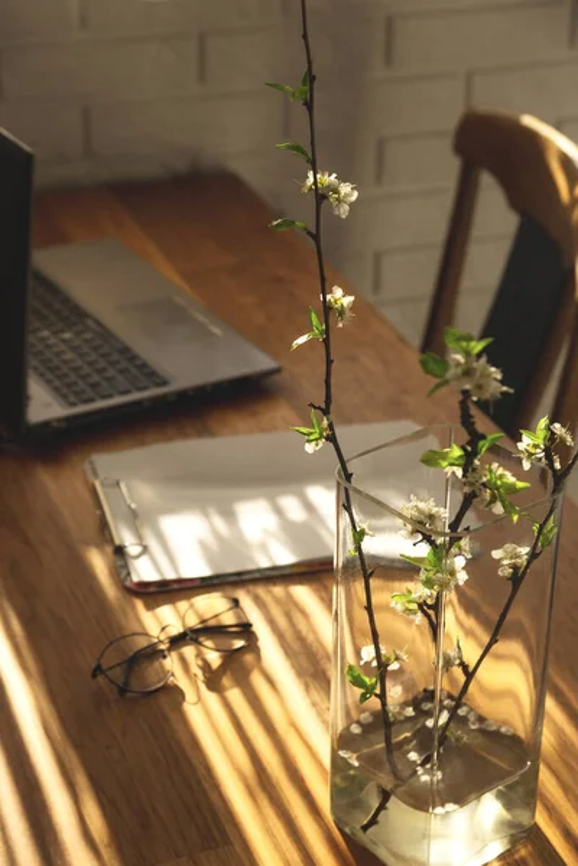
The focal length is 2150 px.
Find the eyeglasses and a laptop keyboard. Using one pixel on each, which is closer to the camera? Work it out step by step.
Eyeglasses: at (155, 651), depth ≈ 160.7 cm
Laptop keyboard: at (81, 351), depth ≈ 201.5 cm
Comparison: 160.7 < 201.5
Answer: eyeglasses
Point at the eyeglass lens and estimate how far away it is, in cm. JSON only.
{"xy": [136, 663], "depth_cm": 159.4}
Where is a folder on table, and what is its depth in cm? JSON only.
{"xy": [223, 505], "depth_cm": 176.7}
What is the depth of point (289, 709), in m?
1.555
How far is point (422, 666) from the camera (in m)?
1.387
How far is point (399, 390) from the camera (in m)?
1.967
